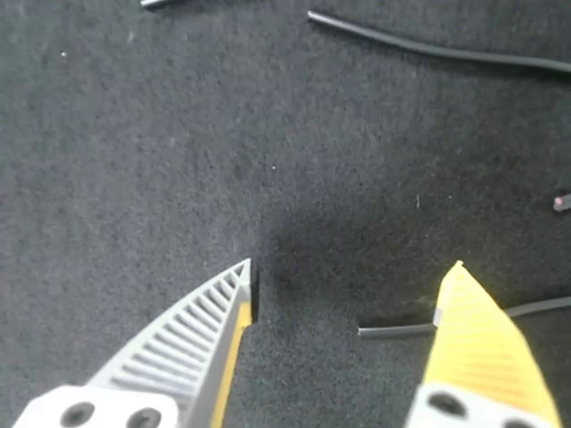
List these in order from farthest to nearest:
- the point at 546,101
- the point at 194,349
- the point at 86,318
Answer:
the point at 86,318
the point at 546,101
the point at 194,349

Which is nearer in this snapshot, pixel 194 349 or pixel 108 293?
pixel 194 349

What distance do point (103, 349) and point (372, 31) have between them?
13.7 centimetres

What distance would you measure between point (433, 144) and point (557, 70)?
0.135 feet

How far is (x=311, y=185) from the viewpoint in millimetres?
129

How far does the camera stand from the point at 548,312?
0.130 m

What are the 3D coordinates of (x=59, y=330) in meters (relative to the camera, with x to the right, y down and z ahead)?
(-0.076, 0.043, 0.143)

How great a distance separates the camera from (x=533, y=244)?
12.7 centimetres

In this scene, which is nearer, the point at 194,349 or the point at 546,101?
the point at 194,349

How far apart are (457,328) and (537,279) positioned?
0.180 ft

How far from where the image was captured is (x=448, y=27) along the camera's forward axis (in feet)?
0.394

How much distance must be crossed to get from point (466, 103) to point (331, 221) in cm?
5.4

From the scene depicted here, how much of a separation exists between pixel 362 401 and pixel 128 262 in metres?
0.092

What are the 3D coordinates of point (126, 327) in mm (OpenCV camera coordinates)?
(-52, 41, 141)

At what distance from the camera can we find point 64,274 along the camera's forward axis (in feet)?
0.459

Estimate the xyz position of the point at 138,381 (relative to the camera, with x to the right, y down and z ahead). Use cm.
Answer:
(-2.7, 3.4, 8.0)

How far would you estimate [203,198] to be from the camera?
13.2 cm

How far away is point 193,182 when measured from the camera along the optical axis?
132 mm

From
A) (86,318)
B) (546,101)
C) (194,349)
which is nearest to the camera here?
(194,349)

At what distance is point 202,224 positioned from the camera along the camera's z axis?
0.439 feet

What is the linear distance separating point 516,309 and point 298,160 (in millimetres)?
84

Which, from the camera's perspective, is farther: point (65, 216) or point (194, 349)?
point (65, 216)

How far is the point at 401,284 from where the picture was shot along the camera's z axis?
13.2 cm
